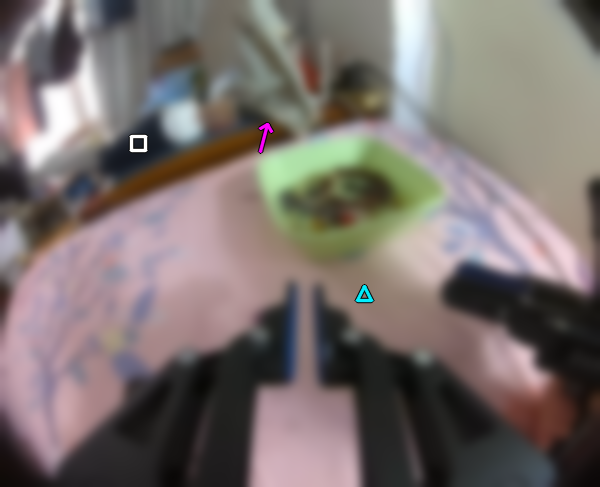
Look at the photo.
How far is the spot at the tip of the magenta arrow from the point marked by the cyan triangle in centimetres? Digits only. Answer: 38
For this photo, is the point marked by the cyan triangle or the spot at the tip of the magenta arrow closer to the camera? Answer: point marked by the cyan triangle
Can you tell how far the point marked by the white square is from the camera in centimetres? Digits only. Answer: 35
